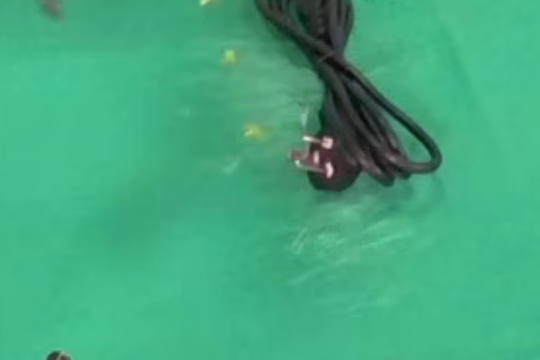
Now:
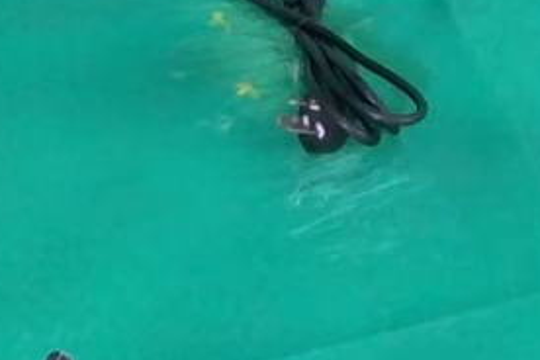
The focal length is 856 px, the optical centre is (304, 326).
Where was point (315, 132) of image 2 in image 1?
[325, 170]
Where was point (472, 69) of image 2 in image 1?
[482, 125]
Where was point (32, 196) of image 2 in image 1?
[29, 227]
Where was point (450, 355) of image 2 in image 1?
out of view
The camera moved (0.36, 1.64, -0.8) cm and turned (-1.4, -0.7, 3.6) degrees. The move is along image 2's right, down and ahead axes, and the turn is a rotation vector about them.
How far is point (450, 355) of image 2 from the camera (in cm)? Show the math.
Match in image 1: out of view, so can't triangulate
Depth: about 42.7 cm
